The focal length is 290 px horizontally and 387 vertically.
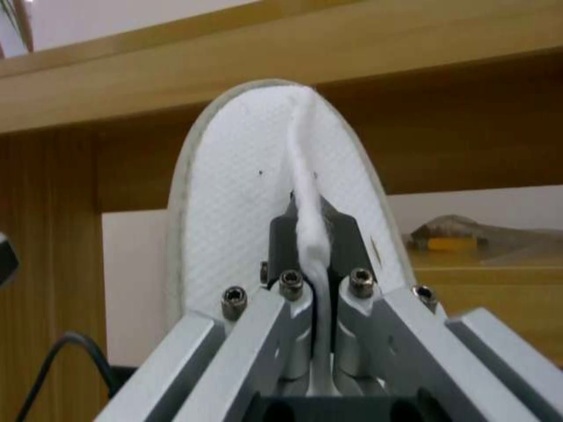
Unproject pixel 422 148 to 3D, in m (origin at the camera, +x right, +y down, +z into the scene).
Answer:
(0.322, -0.101, 0.645)

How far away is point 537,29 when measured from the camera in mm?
330

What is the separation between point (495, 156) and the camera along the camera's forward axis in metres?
0.62

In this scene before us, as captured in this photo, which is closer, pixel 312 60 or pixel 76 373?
pixel 312 60

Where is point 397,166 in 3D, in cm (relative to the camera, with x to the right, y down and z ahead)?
(27.0, -7.2, 65.9)

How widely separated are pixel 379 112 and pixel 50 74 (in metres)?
0.65

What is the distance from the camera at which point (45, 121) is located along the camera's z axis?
0.48 m

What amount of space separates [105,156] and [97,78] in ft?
1.36

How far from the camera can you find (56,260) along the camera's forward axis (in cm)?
68.4

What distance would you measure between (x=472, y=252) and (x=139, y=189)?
2.576 feet

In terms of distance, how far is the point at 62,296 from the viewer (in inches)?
27.62

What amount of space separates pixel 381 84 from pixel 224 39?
8.75 inches

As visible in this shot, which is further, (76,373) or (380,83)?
(76,373)

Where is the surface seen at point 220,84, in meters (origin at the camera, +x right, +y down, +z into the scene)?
(-0.089, -0.133, 0.406)

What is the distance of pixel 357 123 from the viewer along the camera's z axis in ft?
2.19

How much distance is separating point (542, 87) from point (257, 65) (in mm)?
616

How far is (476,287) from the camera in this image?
335mm

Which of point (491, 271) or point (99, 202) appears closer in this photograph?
point (491, 271)

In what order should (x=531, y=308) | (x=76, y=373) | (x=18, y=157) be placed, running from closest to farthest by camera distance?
(x=531, y=308) → (x=18, y=157) → (x=76, y=373)

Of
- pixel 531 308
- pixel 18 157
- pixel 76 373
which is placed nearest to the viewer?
pixel 531 308

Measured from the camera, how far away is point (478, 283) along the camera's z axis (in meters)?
0.34

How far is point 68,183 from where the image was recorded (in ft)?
2.35

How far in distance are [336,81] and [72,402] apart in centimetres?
93.8
